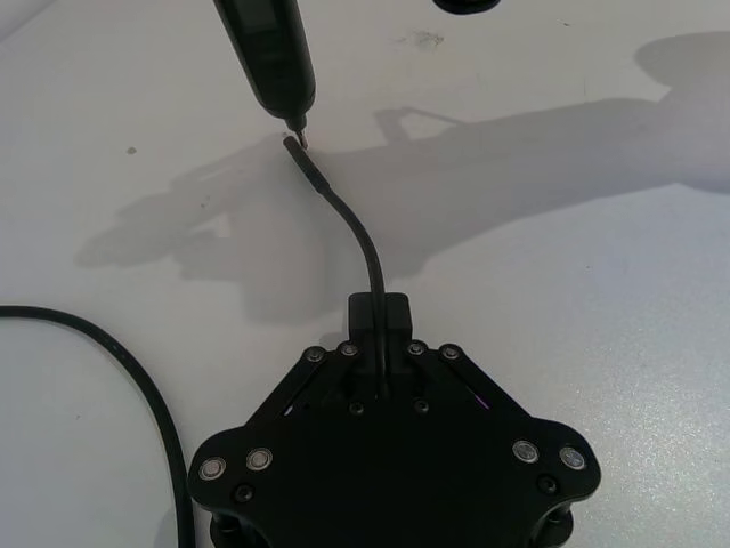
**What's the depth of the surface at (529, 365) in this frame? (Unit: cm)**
I'd say 17.7 centimetres.

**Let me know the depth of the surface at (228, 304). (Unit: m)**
About 0.204 metres.

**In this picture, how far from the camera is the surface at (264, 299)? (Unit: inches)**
About 8.0 inches.

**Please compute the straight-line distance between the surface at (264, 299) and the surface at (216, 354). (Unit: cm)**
3.1 centimetres

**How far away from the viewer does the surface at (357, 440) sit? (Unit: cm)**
Estimated at 10.9 centimetres.

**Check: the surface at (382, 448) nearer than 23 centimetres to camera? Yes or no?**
yes

